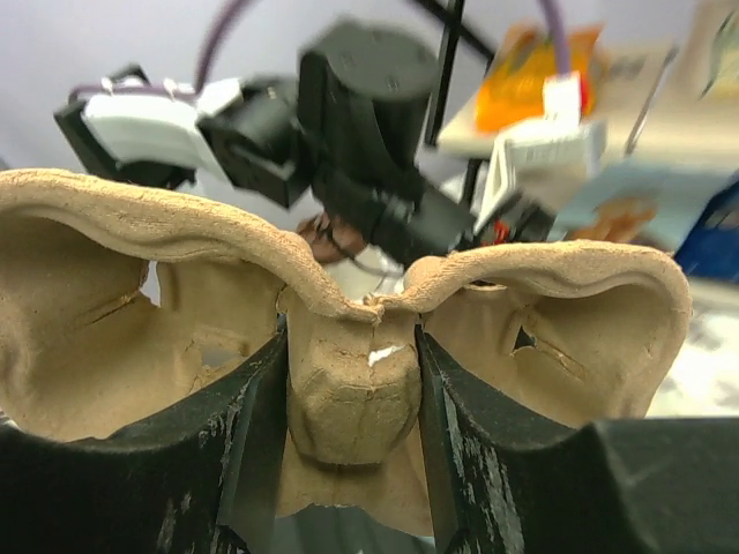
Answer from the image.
[request] closer to camera: the spot at x=133, y=394 or the spot at x=691, y=58?
[reply] The spot at x=133, y=394.
[request] From the camera's point of view, is the spot at x=380, y=126 or the spot at x=590, y=215 farther away?
[reply] The spot at x=590, y=215.
[request] Roughly how far is the spot at x=590, y=215 from the spot at x=283, y=477 in the actual scene? [mm] A rough figure will do.
[reply] 644 millimeters.
[request] The spot at x=263, y=477 and the spot at x=573, y=297: which of them is farther from the lens?
[reply] The spot at x=573, y=297.
[request] Along the viewing direction, how far away is the spot at x=283, y=477? [mm] A rough figure will do.
[reply] 130 millimeters.
[request] Determine the distance from the spot at x=691, y=58 to the spot at x=573, y=297. [mm] A rough figure will do.
[reply] 517 millimeters.
